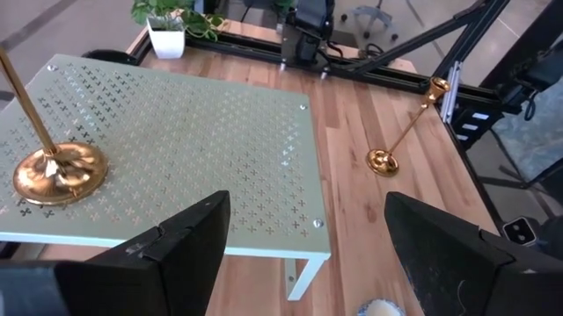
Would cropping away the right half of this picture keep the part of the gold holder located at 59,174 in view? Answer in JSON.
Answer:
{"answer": "yes"}
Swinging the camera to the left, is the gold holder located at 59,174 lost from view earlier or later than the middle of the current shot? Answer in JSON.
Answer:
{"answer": "later"}
